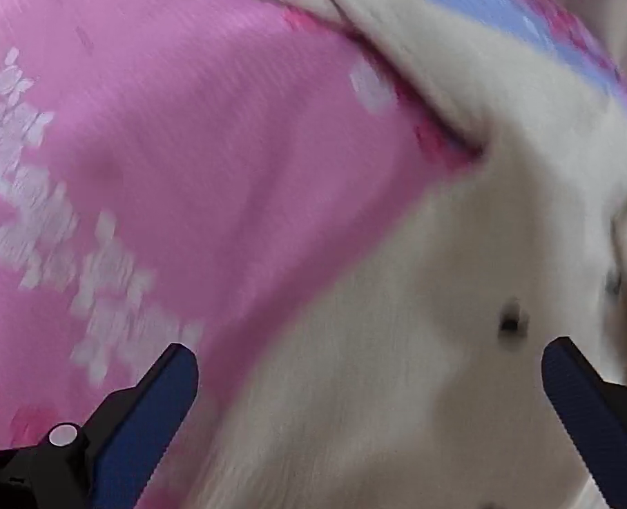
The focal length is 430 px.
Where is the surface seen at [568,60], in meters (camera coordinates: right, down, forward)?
(0.264, -0.203, 0.353)

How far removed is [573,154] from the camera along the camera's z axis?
30.0 cm

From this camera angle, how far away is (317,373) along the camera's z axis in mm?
199

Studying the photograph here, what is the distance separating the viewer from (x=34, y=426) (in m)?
0.156

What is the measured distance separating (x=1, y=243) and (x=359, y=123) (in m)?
0.213

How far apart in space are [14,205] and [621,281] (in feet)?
1.373

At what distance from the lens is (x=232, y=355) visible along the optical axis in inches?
7.56

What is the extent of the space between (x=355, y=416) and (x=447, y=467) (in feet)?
0.207

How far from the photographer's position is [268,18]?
0.812ft

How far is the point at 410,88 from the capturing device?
0.876 feet

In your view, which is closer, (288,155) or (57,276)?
(57,276)

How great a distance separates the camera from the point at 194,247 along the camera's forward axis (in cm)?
19.9

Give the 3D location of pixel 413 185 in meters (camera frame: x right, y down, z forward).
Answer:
(0.060, -0.041, 0.246)

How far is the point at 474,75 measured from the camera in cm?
28.5

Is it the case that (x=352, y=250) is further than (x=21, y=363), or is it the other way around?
(x=352, y=250)

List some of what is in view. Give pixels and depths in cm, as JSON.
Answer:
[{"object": "mat", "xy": [92, 185], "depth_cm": 19.1}, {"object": "sweater", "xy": [403, 392], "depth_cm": 20.8}]

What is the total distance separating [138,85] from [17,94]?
77 millimetres

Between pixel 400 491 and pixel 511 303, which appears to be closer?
pixel 400 491
